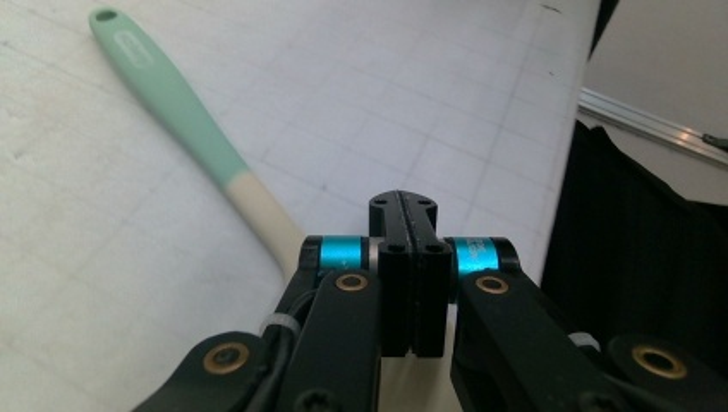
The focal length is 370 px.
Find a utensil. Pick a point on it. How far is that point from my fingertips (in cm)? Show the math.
Where the fingertips would meet: at (395, 230), depth ≈ 11.4 cm
Utensil: at (172, 103), depth ≈ 13.5 cm
Ahead = object depth − fingertip depth = 13.5 − 11.4 = 2.1 cm
Right of the fingertips ≈ -7.9 cm
Down from the fingertips ≈ -4.5 cm
Straight-line distance = √(ahead² + right² + down²) = √(2.1² + (-7.9)² + (-4.5)²) = 9.3 cm
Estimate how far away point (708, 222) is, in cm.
22.8
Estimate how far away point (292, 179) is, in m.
0.128
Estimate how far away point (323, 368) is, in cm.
4.9
